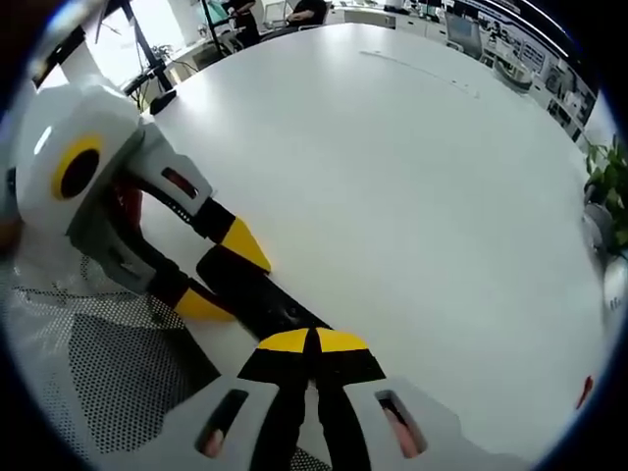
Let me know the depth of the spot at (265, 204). I'd say 20.5 centimeters.
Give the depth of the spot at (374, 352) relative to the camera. Estimated at 14.2 centimeters.
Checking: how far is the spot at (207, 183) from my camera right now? Its depth is about 12.4 centimeters.
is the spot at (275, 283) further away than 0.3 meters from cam No
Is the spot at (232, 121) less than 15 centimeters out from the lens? No
